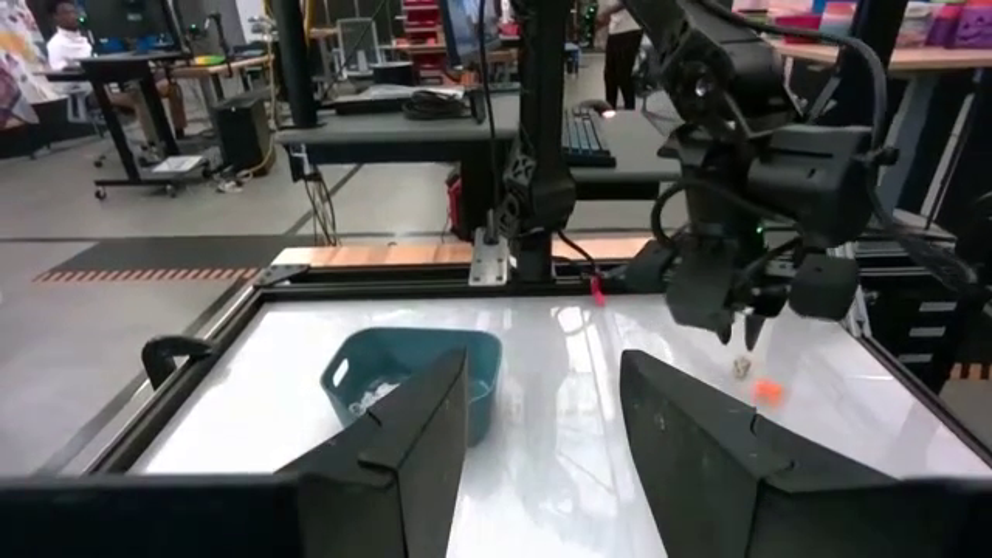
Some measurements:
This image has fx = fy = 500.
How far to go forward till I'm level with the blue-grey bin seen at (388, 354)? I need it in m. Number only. 0.350
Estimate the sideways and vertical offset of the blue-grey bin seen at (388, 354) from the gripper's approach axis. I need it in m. 0.123 to the left / 0.181 down
